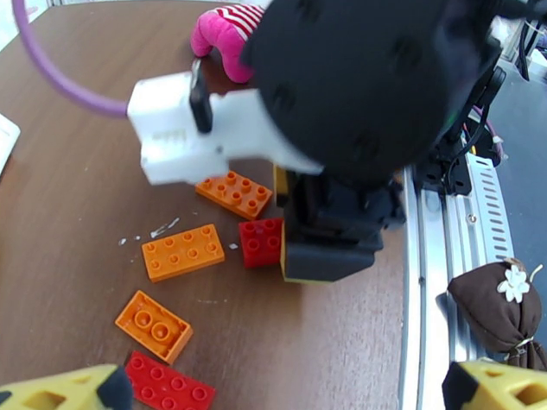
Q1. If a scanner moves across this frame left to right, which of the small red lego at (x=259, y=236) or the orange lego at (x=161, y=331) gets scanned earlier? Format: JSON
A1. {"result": "the orange lego"}

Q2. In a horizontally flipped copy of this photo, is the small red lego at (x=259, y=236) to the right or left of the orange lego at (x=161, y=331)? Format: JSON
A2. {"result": "left"}

